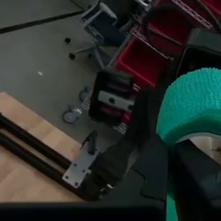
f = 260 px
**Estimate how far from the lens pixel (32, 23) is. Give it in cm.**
317.1

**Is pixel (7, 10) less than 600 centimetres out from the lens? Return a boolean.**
True

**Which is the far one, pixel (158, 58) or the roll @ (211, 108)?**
pixel (158, 58)

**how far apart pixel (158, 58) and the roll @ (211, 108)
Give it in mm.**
1965

